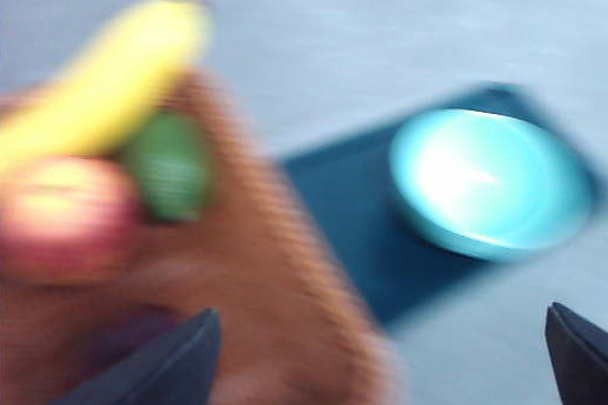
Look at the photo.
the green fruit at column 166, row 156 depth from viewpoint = 331 millimeters
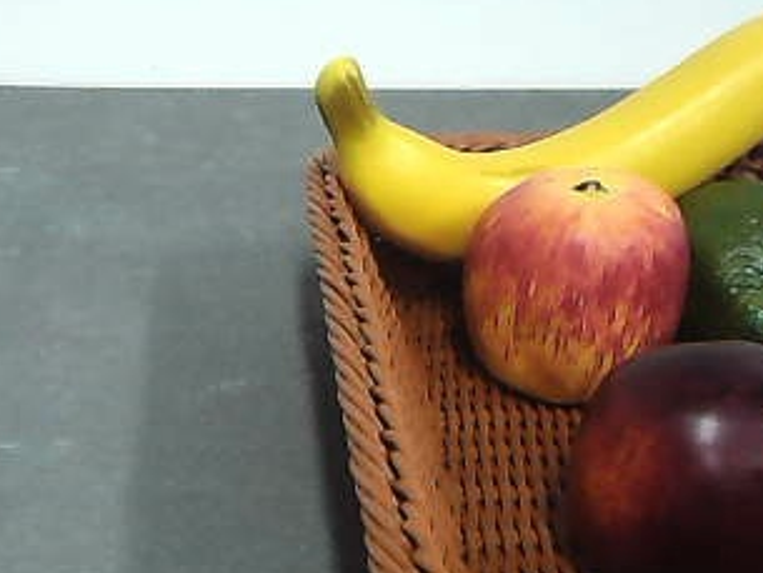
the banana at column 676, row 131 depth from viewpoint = 395 millimeters
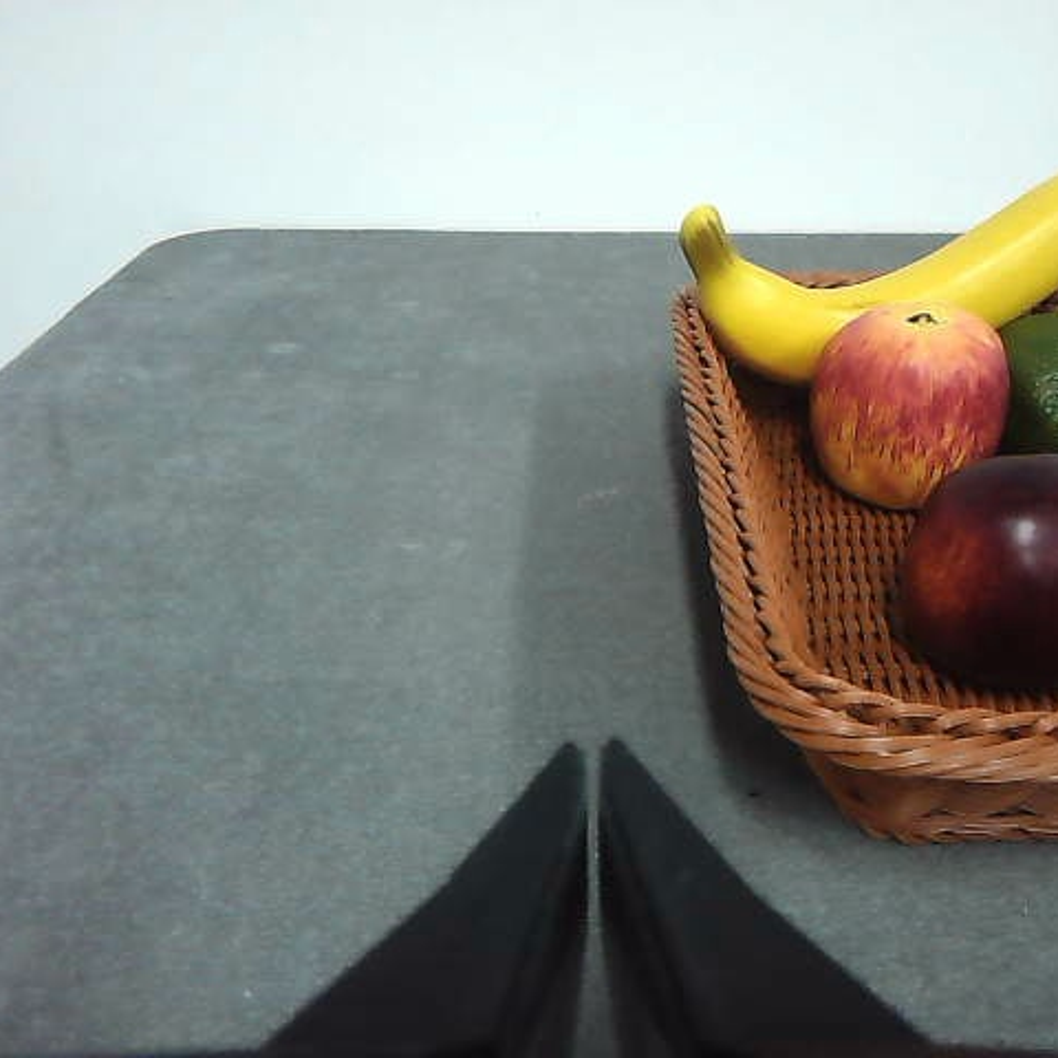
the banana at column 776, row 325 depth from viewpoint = 389 millimeters
